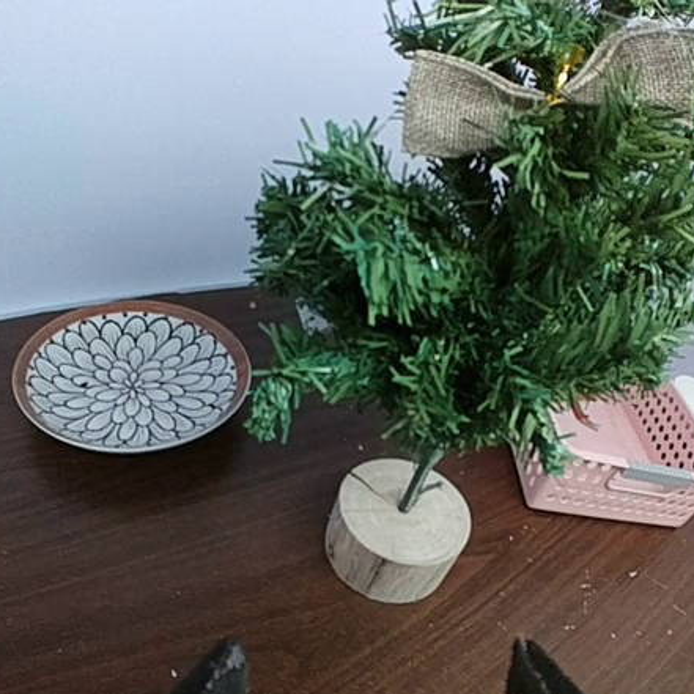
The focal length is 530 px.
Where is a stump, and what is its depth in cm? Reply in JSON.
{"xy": [392, 554], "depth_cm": 32.0}
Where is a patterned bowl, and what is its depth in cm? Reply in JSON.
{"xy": [123, 376], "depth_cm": 43.7}
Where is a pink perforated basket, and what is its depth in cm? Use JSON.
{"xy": [671, 476], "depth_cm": 40.9}
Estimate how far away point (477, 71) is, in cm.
15.5
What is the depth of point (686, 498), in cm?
44.1
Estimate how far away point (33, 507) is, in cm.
32.0
